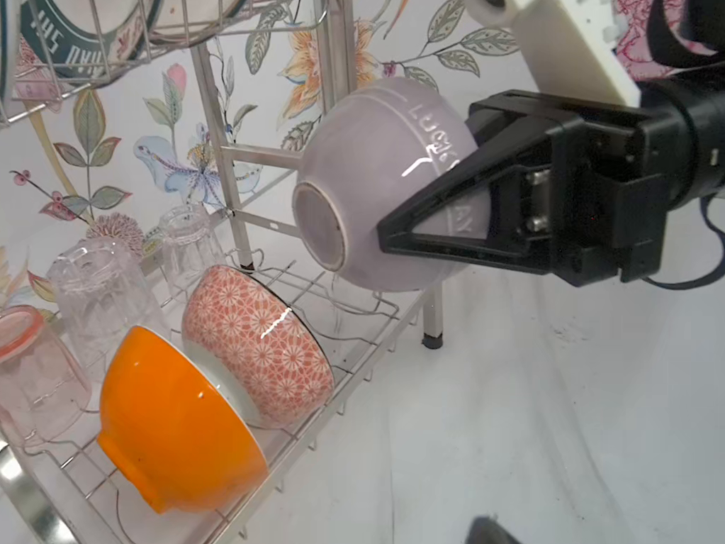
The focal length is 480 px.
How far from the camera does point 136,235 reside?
60.7 centimetres

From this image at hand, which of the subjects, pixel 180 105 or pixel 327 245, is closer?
pixel 327 245

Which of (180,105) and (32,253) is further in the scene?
(180,105)

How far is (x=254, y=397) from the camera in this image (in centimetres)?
27.7

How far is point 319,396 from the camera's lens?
11.73 inches

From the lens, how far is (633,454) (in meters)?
0.372

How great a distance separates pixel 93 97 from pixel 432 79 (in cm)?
49.9

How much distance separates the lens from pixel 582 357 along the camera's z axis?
44.1 centimetres

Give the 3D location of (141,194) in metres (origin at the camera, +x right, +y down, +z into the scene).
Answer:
(-0.302, -0.101, 0.604)

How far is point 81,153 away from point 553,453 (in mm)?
545

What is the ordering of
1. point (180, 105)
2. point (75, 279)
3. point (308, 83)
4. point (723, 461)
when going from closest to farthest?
point (75, 279) < point (723, 461) < point (180, 105) < point (308, 83)

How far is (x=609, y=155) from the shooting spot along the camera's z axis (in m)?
0.228

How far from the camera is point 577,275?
9.57 inches

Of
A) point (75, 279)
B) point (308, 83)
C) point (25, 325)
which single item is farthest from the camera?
point (308, 83)

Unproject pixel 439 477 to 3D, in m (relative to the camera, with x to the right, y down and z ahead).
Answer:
(0.047, 0.132, 0.355)

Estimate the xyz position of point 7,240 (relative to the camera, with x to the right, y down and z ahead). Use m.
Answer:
(-0.398, -0.034, 0.458)

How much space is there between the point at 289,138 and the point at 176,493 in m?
0.677

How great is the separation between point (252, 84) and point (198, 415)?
610 mm

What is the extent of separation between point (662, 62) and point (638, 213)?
0.336 ft

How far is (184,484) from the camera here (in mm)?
232

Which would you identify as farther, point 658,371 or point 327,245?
point 658,371

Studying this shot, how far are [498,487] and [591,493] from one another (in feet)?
0.172

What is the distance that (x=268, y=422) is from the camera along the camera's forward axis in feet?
0.960
